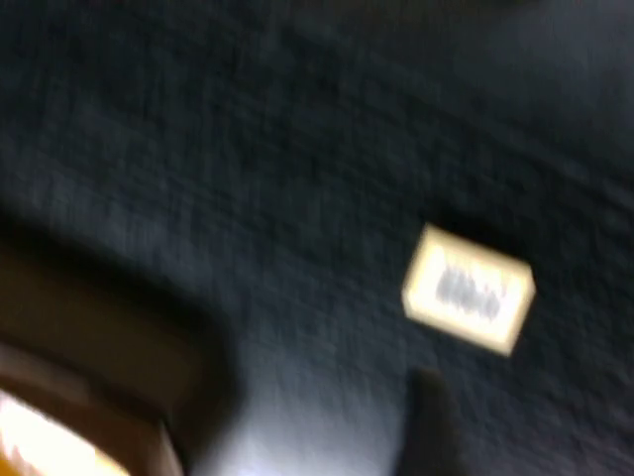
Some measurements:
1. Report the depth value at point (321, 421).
8.3 inches or so.
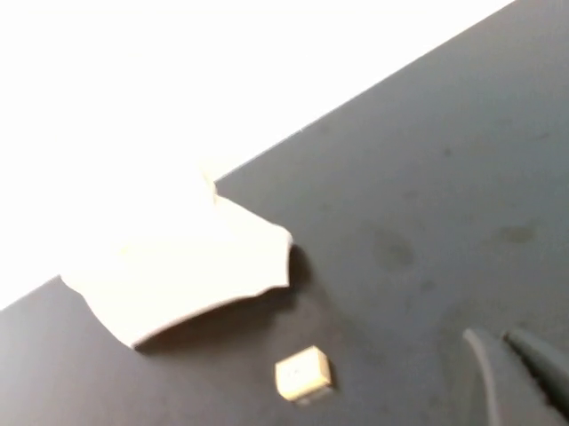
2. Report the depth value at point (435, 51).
22.7 inches or so.
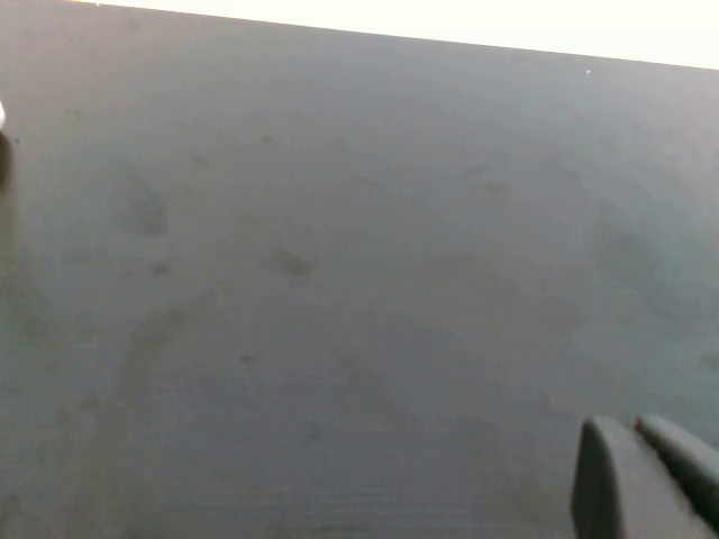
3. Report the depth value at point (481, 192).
16.9 inches or so.
